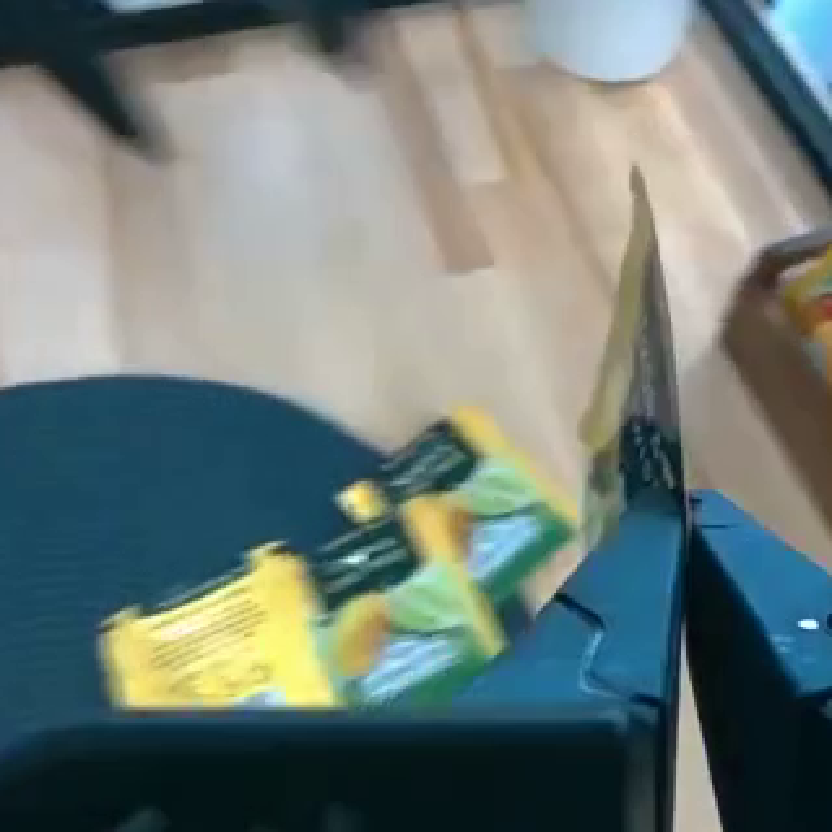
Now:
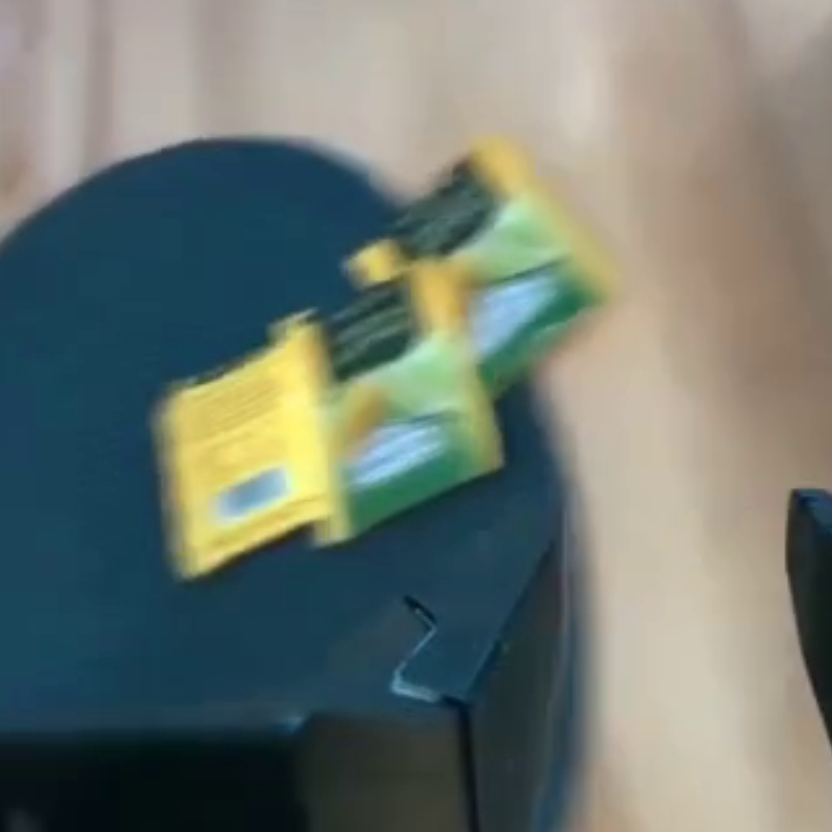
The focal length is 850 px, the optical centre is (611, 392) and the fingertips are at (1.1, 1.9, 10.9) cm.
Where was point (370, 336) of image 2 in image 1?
[367, 564]
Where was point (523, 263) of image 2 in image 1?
[508, 505]
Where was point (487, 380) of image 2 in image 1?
[491, 599]
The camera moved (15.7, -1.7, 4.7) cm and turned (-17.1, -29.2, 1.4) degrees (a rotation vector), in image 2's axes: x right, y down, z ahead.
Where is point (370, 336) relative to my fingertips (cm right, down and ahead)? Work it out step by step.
Match in image 1: (367, 564)
Lens distortion: small
With the camera's turn undone = (367, 564) rotated by (17.1, 29.2, -1.4) degrees = (815, 302)
Parallax in x = 815 - 370 = 445 px
Pixels from centre = 815 - 611 = 204 px
Depth = (focal length * move right - pixels from centre * move ahead) / parallax = (850 * 15.7 - 204 * 4.7) / 445 = (13345 - 958.8) / 445 = 12386.2 / 445 = 27.8 cm
Right of the camera = (x - centre x) * depth / focal length = (370 - 611) * 27.8 / 850 = -7.9 cm
Down from the camera = (y - centre y) * depth / focal length = (336 - 392) * 27.8 / 850 = -1.8 cm
From the fingertips = (right, down, depth) - fingertips = (-7.9, -1.8, 27.8) - (1.1, 1.9, 10.9) = (-9.0, -3.7, 16.9) cm
Would the fingertips close on that exact spot? no
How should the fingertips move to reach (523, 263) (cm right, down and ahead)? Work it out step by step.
Match in image 1: (508, 505)
Lens distortion: small
With the camera's turn undone = (508, 505) rotated by (17.1, 29.2, -1.4) degrees = (963, 239)
Parallax in x = 963 - 523 = 440 px
Pixels from centre = 963 - 611 = 352 px
Depth = (focal length * move right - pixels from centre * move ahead) / parallax = (850 * 15.7 - 352 * 4.7) / 440 = (13345 - 1654.4) / 440 = 11690.6 / 440 = 26.6 cm
Right of the camera = (x - centre x) * depth / focal length = (523 - 611) * 26.6 / 850 = -2.8 cm
Down from the camera = (y - centre y) * depth / focal length = (263 - 392) * 26.6 / 850 = -4.0 cm
From the fingertips = (right, down, depth) - fingertips = (-2.8, -4.0, 26.6) - (1.1, 1.9, 10.9) = (-3.9, -5.9, 15.7) cm
Would the fingertips close on that exact spot? no
